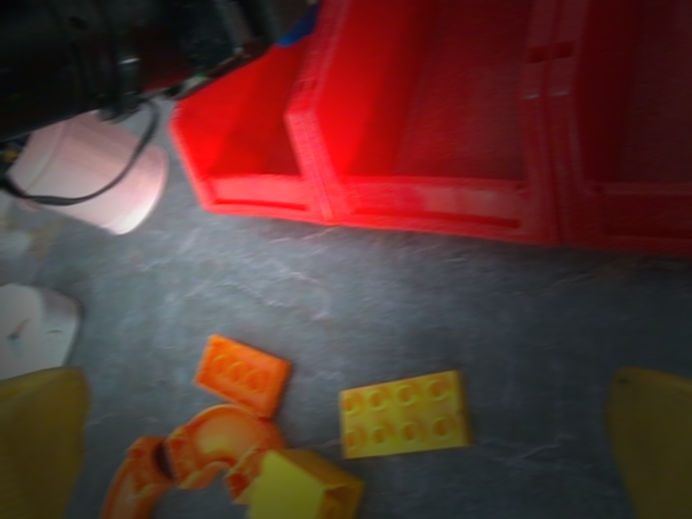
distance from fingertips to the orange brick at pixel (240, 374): 0.235 meters
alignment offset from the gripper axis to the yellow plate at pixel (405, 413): Right 0.027 meters and down 0.121 meters
